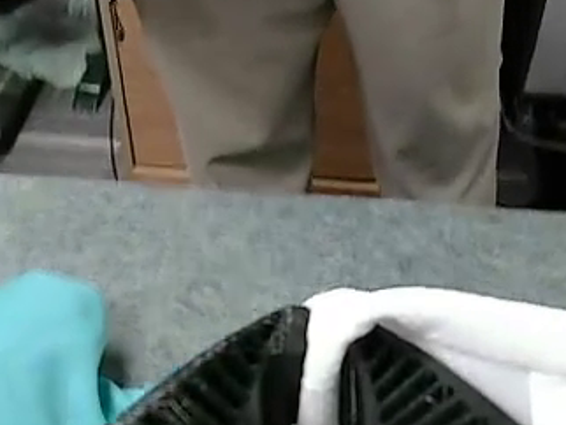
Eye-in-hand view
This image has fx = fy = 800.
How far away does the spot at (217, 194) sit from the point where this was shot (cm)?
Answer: 65.4
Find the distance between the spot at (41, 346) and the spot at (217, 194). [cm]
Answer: 19.9
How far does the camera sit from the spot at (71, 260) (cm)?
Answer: 60.8
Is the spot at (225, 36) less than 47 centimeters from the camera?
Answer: No
